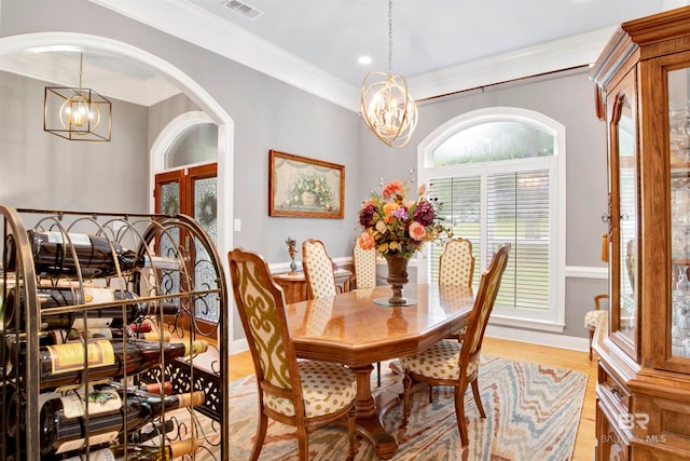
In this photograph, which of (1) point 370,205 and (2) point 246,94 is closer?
(1) point 370,205

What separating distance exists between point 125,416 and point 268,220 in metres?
3.33

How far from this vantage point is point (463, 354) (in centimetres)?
209

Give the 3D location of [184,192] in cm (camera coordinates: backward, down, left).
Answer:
(-468, -46, 196)

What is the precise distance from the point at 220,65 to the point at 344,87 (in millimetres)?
1854

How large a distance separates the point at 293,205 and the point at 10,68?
324 cm

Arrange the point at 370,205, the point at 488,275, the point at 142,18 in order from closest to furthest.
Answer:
the point at 488,275 → the point at 370,205 → the point at 142,18

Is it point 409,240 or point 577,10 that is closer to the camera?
point 409,240

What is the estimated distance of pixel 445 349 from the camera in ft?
7.59

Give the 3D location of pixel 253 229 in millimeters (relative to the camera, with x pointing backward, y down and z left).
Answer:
(-3920, -11, 934)

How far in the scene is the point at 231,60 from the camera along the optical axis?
3.71m

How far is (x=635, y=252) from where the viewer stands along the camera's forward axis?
1157 millimetres

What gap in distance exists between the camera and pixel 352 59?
4.29 metres

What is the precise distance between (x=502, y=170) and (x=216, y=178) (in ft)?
10.6

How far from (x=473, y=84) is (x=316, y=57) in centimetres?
184

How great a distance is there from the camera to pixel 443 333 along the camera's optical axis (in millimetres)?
2057

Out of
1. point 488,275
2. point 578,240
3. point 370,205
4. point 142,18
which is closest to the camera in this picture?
point 488,275

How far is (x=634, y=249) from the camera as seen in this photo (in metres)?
1.17

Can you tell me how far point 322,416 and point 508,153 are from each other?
12.1ft

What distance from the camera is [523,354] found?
372cm

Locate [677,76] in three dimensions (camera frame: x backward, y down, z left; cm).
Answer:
(-107, -43, -93)

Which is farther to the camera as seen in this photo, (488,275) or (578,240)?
(578,240)

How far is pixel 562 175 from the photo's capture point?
3.90m
